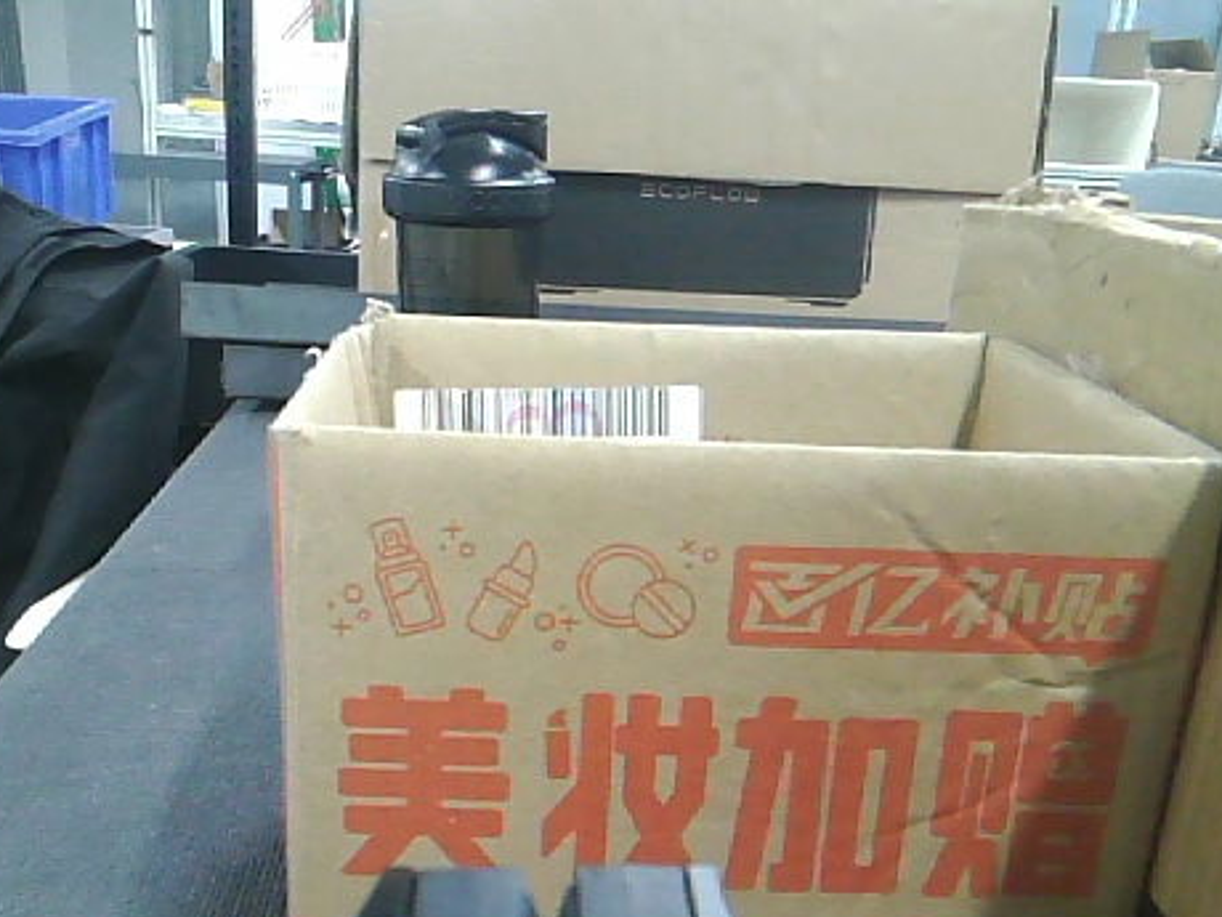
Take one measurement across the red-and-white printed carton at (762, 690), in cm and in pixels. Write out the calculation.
True span ≈ 19.6 cm
Edges: (282, 674), (1180, 704)
Span in the image = sqrt((1180 - 282)^2 + (704 - 674)^2) = 899 px
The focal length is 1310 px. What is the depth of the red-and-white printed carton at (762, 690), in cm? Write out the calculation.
Depth = focal length * true span / span in the image = 1310 * 19.6 / 899 = 28.6 cm
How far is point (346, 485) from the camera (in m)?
0.266
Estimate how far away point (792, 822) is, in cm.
29.7
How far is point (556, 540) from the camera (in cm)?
27.1
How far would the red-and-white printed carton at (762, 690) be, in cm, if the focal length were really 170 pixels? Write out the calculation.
Depth = focal length * true span / span in the image = 170 * 19.6 / 899 = 3.7 cm
